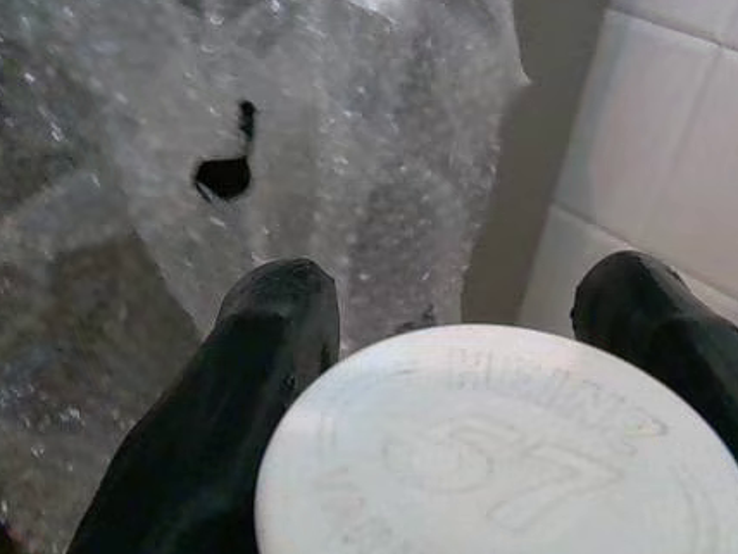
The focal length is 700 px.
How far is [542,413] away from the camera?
0.207 feet

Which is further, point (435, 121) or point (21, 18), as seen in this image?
point (435, 121)

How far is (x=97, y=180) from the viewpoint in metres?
0.259

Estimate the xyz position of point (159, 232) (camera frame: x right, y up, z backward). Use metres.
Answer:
(-0.080, 0.018, -0.271)

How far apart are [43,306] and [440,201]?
21.5cm

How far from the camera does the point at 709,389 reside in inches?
2.68

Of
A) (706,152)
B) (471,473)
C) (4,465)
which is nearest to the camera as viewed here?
(471,473)

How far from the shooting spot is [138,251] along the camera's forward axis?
287 mm

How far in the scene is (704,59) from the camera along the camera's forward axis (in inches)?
24.33

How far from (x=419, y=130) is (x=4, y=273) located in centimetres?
21.0

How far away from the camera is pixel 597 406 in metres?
0.064

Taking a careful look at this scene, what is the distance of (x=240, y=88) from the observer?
271 mm

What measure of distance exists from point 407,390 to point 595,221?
723 millimetres

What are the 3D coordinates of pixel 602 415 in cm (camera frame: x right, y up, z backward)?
(2.1, -1.2, -6.3)

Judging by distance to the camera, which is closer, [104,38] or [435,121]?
[104,38]

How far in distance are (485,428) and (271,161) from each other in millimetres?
239

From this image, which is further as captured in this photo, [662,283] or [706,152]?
[706,152]

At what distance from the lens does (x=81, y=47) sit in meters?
0.241

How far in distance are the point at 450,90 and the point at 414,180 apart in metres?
0.066

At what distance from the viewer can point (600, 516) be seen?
0.185 feet

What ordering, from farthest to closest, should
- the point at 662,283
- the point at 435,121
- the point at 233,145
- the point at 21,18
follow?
the point at 435,121 → the point at 233,145 → the point at 21,18 → the point at 662,283

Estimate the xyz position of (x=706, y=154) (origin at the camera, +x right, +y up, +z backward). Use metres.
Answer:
(0.322, 0.117, -0.644)

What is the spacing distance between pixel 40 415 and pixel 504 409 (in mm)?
309
